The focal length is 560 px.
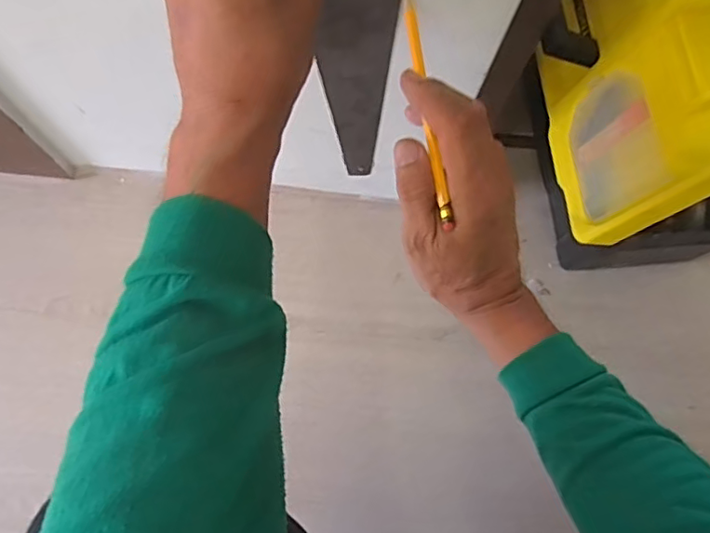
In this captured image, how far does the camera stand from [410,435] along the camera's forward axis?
0.666m

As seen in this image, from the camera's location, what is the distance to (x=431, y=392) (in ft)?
2.220

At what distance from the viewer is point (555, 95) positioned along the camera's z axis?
55.4 cm

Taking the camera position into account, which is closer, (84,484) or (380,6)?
(84,484)

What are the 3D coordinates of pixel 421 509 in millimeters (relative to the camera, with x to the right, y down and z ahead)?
(76, 277, 644)

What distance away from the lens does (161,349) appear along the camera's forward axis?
0.705 ft

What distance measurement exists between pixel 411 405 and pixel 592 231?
0.286 m

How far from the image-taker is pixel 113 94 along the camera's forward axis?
0.558 m

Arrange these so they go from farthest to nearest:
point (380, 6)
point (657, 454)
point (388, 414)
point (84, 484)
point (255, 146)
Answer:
1. point (388, 414)
2. point (380, 6)
3. point (657, 454)
4. point (255, 146)
5. point (84, 484)

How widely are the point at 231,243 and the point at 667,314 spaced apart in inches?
24.82

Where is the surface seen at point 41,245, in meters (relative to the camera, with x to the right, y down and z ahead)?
(-0.388, -0.026, 0.682)

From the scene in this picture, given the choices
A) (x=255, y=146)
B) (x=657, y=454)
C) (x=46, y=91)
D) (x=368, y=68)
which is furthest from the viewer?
(x=46, y=91)

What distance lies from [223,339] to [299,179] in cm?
50.9

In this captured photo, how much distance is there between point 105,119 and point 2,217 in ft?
0.756

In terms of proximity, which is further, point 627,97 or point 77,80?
point 77,80

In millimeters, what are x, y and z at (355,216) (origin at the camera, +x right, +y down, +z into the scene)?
(0, -62, 702)

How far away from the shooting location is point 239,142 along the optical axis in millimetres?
255

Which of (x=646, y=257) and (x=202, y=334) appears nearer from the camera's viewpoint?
(x=202, y=334)

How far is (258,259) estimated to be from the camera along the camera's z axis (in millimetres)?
250

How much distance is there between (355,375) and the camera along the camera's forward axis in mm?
674

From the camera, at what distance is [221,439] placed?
0.693 ft

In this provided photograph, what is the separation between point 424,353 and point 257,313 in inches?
18.54

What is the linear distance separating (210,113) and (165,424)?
144 millimetres
